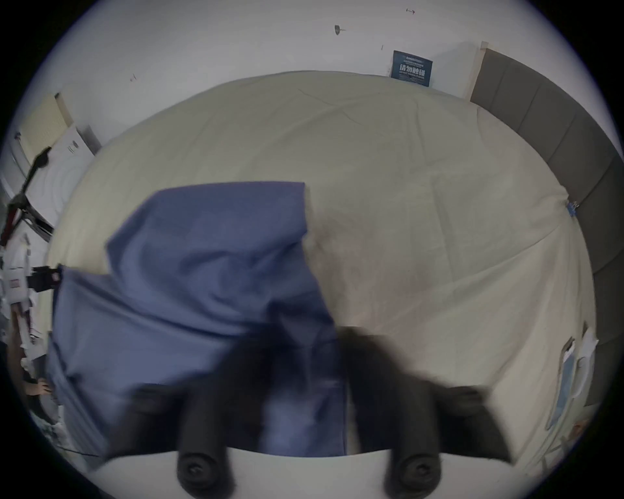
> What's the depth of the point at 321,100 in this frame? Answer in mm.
286mm
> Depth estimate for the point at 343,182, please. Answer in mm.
171mm
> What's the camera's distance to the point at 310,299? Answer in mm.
119mm
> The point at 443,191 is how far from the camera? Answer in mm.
156mm
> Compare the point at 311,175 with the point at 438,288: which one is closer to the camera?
the point at 438,288
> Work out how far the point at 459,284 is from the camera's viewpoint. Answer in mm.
117mm
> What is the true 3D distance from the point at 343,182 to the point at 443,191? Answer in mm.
108mm
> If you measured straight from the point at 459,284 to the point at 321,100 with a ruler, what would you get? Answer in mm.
377mm
